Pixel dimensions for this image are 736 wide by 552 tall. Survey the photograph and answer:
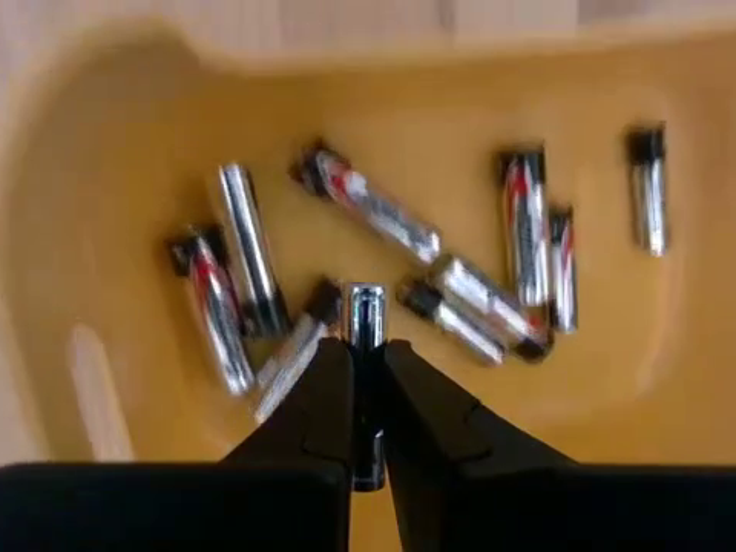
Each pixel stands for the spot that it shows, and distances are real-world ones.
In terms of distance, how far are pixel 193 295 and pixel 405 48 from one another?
99 millimetres

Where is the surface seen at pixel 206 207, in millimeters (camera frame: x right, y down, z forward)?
(-49, -20, 145)

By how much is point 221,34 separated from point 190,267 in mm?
67

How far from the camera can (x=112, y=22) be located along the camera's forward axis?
5.08 inches

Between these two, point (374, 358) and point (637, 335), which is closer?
point (374, 358)

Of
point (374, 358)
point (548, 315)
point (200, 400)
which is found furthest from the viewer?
point (548, 315)

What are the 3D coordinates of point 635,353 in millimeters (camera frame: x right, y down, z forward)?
(102, 30, 199)

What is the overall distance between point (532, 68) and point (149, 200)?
0.127 m

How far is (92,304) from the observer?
0.141 meters

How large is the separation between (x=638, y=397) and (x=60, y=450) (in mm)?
197

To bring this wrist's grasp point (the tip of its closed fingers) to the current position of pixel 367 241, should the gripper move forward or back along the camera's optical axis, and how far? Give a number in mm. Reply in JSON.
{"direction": "forward", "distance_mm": 51}

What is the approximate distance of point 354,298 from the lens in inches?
3.87

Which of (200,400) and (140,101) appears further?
(200,400)

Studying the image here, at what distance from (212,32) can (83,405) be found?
0.118m

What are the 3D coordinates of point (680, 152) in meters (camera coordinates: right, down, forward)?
(0.111, -0.044, 0.187)

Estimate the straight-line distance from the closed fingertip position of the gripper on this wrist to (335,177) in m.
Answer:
0.063

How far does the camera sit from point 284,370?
15.9 cm

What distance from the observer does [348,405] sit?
0.075 m

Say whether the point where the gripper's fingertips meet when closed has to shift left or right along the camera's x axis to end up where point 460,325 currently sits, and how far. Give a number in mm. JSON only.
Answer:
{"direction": "right", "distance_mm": 30}

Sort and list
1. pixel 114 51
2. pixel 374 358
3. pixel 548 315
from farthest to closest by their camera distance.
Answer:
pixel 548 315 → pixel 114 51 → pixel 374 358

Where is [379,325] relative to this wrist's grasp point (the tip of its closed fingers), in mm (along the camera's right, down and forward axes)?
(1, -10, -10)

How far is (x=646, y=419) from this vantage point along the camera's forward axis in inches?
7.10

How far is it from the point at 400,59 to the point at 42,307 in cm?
13.0

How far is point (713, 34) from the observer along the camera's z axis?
0.181 m

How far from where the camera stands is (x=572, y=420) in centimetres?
18.4

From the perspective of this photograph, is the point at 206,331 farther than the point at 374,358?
Yes

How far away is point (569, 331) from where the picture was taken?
18.5cm
